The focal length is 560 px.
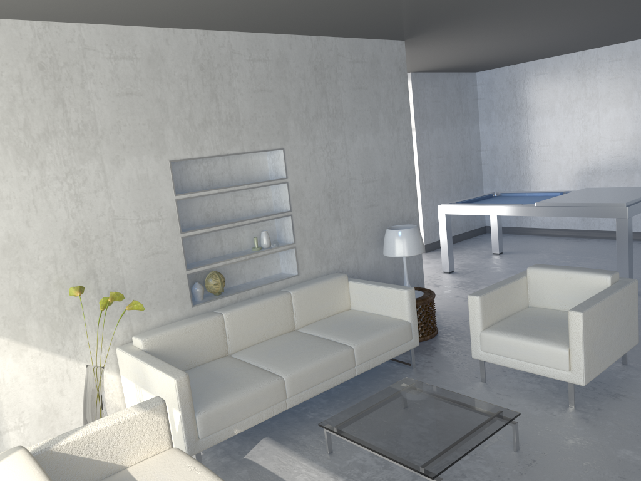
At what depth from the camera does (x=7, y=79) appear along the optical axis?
2.96 meters

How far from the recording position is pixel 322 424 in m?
2.98

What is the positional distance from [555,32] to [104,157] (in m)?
4.51

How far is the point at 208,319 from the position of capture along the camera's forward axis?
3.57 m

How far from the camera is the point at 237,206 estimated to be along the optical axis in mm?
4188

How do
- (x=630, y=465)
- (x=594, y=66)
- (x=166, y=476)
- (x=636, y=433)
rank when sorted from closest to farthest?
(x=166, y=476), (x=630, y=465), (x=636, y=433), (x=594, y=66)

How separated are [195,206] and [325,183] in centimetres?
108

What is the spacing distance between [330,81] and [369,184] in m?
0.93

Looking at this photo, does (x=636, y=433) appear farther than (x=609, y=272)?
No

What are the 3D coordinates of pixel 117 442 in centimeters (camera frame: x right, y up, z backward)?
(-88, -88, -241)

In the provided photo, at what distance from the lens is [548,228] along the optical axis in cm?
809

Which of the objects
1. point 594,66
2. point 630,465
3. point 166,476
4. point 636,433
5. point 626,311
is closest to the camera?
point 166,476

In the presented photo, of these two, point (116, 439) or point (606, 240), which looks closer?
point (116, 439)

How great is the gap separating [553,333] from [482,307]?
1.46ft

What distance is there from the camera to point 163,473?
91.8 inches

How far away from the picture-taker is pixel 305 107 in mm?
4291

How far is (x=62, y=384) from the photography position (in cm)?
323

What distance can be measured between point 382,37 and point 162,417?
11.7ft

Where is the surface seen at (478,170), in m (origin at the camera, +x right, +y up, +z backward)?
(2.47, 1.09, -8.67)

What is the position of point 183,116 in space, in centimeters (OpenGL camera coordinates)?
(-90, 81, -363)

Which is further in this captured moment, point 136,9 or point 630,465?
point 136,9

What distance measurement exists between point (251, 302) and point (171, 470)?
1.56 m

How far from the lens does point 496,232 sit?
7.25 metres
